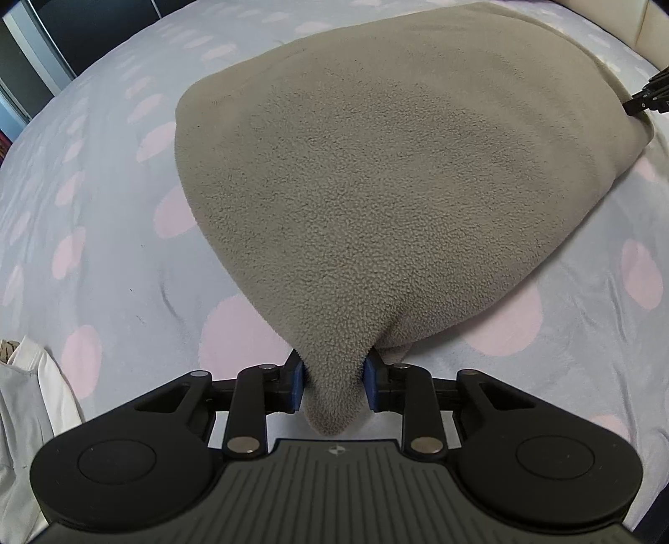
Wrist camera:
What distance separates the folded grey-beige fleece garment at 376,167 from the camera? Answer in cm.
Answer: Looks like 15.0 cm.
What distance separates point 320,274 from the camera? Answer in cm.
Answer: Looks like 13.8 cm.
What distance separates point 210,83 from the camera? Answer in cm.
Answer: Looks like 20.6 cm.
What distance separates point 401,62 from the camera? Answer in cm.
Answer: Looks like 17.2 cm.
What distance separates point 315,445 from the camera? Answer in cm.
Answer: Looks like 6.0 cm.
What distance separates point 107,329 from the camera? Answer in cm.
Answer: Looks like 21.9 cm.
